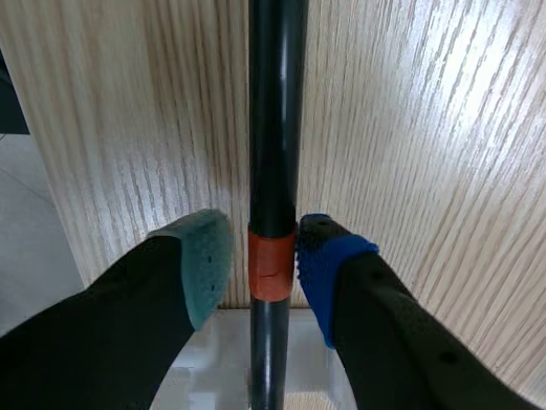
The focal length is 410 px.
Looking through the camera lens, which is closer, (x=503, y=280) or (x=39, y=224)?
(x=503, y=280)

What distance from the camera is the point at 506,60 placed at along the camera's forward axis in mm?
102

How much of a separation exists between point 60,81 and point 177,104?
28mm

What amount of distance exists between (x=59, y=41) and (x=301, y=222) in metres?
0.072

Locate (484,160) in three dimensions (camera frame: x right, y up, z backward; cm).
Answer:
(6.4, 1.3, -12.1)

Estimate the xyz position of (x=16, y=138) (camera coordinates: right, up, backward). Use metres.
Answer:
(-0.540, 0.139, -0.897)

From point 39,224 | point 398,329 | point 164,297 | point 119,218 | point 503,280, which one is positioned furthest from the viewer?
point 39,224

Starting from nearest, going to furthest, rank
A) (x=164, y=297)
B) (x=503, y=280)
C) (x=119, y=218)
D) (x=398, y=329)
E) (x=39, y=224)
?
(x=398, y=329) < (x=164, y=297) < (x=119, y=218) < (x=503, y=280) < (x=39, y=224)

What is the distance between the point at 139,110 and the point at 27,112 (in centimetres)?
2.9

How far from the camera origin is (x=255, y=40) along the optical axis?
7.4 cm

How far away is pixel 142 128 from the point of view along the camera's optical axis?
11.3 centimetres

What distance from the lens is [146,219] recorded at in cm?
13.2

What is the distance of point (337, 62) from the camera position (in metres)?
0.103

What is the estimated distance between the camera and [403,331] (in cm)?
6.3

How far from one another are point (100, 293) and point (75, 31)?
62 millimetres

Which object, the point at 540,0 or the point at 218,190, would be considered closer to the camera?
the point at 540,0

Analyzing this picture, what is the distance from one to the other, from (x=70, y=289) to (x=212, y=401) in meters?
1.188

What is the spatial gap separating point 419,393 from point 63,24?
0.105 meters

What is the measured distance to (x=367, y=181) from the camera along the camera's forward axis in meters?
0.125

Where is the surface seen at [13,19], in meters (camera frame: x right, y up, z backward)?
(-0.058, 0.042, -0.096)

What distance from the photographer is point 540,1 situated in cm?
9.4

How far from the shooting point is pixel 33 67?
0.337ft

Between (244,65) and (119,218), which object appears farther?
(119,218)
